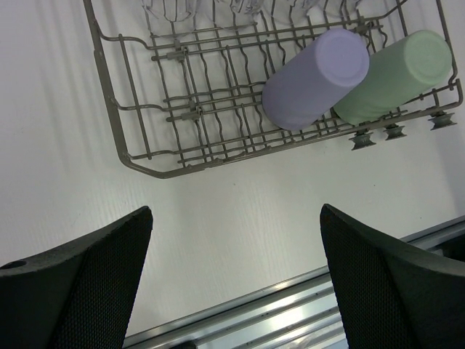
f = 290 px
Which way sideways should the light green plastic tumbler move so that it sits halfway across the photo horizontally? Answer: left
In comparison with the light green plastic tumbler, is the dish rack near (x=205, y=121) positioned left or right in the photo? Answer: left
To get to the light green plastic tumbler, does the dish rack near (x=205, y=121) need to travel up or down in the frame? Answer: up
